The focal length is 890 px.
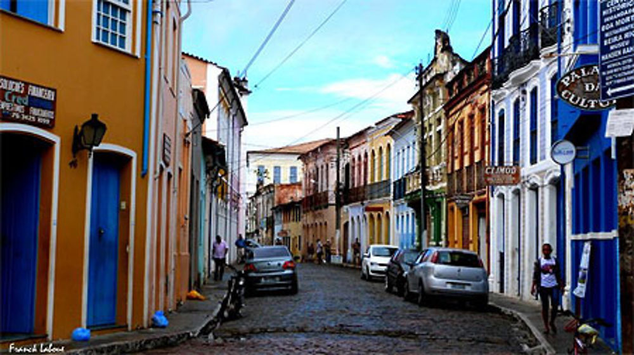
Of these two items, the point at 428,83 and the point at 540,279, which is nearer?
the point at 540,279

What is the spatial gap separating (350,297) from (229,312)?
7.05 meters

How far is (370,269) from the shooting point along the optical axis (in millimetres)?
35500

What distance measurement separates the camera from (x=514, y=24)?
2658 cm

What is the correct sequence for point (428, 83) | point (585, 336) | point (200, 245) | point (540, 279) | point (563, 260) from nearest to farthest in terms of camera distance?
point (585, 336)
point (540, 279)
point (563, 260)
point (200, 245)
point (428, 83)

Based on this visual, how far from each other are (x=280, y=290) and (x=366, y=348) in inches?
513

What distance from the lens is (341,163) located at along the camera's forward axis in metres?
64.4

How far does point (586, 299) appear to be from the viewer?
15938 millimetres

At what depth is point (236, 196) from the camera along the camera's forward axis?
55.8 meters

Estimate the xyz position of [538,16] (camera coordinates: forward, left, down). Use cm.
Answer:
(2373, -593, -430)

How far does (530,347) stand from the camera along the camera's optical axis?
14523 mm

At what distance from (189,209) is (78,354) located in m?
12.9

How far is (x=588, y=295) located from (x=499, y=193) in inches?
480

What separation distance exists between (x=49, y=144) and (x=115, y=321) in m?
3.30

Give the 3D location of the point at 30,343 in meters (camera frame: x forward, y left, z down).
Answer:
(12.10, 3.91, 2.27)

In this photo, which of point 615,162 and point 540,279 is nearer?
point 615,162

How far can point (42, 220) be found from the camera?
12547 mm

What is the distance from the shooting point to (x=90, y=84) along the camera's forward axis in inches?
526

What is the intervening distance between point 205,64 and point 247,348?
29.3 metres

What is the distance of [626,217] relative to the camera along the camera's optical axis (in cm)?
959

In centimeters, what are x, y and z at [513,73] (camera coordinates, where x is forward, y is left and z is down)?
(2500, -554, -294)

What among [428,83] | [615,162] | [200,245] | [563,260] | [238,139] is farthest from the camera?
[238,139]

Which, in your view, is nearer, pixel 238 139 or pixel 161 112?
pixel 161 112
